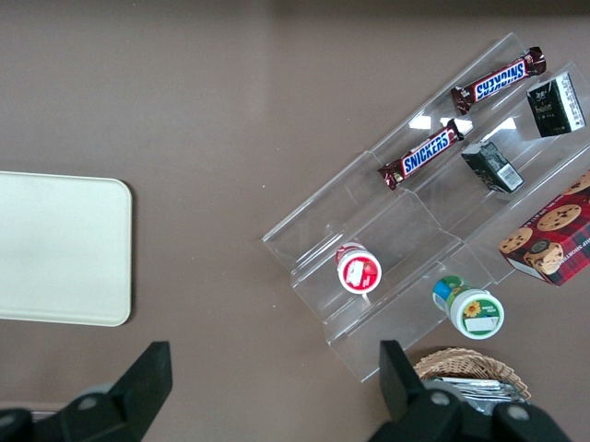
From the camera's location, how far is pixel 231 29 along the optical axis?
578 mm

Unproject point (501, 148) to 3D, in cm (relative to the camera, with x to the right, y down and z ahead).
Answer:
(31.5, -11.0, 57.8)

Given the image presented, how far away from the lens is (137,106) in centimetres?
60.0

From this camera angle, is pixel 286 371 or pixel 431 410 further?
pixel 286 371

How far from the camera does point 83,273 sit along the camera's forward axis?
636mm

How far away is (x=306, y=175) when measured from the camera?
0.602 meters

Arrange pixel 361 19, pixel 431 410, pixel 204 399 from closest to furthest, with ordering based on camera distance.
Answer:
pixel 431 410, pixel 361 19, pixel 204 399

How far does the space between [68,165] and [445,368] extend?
2.314ft

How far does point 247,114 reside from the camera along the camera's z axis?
59.3 centimetres

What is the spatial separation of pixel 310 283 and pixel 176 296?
236 millimetres

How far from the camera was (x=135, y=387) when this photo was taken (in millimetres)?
114

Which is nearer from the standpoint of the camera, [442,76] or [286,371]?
[442,76]

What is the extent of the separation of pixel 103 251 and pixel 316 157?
0.397 metres

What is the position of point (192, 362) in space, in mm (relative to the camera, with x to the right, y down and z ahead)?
(-192, 256, 650)

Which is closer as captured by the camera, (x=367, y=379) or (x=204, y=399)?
(x=367, y=379)

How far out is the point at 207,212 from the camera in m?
0.615

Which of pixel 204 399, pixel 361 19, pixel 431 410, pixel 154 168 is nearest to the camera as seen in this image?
pixel 431 410

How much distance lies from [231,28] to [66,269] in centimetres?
49.2

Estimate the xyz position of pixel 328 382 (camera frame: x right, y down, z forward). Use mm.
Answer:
(49, 289, 644)

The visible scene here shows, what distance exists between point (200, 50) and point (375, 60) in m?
0.277

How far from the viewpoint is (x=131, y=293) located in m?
0.638

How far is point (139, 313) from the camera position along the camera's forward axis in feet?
2.110

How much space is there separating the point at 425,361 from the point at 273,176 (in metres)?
0.392
